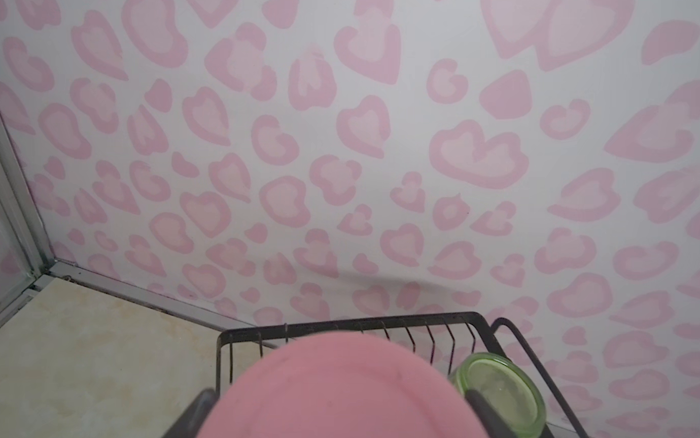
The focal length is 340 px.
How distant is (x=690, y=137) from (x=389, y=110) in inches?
10.87

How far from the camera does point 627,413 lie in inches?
21.53

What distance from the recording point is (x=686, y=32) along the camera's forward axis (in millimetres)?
282

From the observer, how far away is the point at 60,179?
0.476 meters

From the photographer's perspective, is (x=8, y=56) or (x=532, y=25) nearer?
(x=532, y=25)

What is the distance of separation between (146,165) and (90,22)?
0.515 ft

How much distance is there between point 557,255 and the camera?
415 mm

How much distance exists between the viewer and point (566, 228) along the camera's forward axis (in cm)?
39.4

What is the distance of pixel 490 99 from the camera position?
334mm

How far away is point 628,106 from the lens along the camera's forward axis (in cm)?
31.8

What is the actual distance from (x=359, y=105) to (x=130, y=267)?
1.532 feet

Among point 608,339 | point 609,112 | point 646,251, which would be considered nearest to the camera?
point 609,112

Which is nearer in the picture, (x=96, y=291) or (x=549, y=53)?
(x=549, y=53)

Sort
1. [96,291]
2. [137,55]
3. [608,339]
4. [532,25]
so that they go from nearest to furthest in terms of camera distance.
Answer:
1. [532,25]
2. [137,55]
3. [608,339]
4. [96,291]

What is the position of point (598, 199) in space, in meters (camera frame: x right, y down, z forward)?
(0.262, -0.020, 0.369)

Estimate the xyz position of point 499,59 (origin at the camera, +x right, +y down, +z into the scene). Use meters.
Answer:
(0.135, -0.136, 0.314)

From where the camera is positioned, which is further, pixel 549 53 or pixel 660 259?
pixel 660 259

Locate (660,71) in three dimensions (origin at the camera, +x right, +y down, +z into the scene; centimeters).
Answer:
(26.5, -11.8, 30.0)

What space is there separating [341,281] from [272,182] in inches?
6.75

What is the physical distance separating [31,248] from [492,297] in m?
0.709

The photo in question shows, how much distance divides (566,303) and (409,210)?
239mm

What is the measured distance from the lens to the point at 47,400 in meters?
0.419

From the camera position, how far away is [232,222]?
18.42 inches
